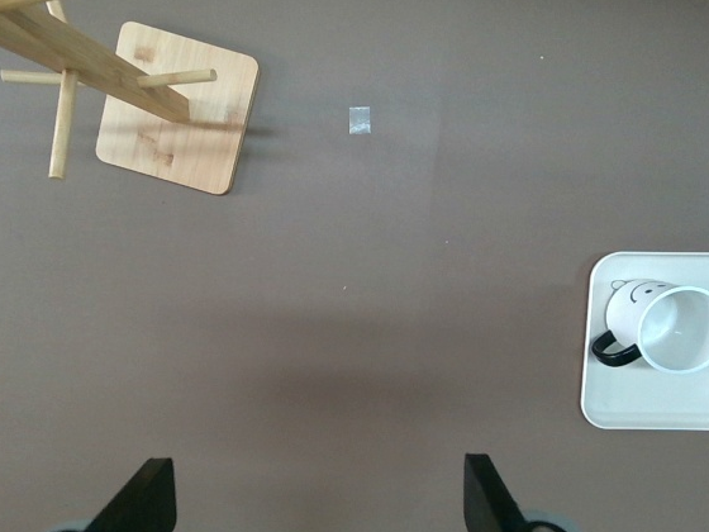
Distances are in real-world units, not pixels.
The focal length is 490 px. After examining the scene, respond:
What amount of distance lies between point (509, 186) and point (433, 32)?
193 mm

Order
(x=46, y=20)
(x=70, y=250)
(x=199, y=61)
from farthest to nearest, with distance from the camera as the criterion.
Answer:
(x=70, y=250), (x=199, y=61), (x=46, y=20)

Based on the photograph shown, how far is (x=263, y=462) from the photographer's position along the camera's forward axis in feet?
2.034

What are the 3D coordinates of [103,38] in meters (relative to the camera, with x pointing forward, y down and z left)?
(0.563, -0.259, 0.287)

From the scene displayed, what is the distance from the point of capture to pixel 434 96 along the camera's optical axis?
563 mm

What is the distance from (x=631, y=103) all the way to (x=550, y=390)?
349 mm

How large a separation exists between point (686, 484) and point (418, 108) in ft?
1.897

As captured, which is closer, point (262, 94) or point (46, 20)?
point (46, 20)

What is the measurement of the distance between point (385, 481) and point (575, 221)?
398mm

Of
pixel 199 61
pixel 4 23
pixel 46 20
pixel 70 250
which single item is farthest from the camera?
pixel 70 250

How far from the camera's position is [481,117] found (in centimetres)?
56.4

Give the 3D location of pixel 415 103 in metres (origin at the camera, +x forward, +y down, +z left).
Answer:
(0.564, -0.185, -0.070)

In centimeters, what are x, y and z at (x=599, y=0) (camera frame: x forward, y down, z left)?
(54.6, -29.2, -27.0)

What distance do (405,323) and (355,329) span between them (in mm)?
62

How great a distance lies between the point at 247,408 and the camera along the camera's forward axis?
2.007ft

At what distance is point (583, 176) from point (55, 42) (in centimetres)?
52.4

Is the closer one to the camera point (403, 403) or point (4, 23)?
point (4, 23)

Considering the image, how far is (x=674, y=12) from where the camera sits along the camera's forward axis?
546 millimetres

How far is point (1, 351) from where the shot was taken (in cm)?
61.0

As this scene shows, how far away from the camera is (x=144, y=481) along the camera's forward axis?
0.427 feet

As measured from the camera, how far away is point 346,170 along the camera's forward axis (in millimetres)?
575

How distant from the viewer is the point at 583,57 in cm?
55.4
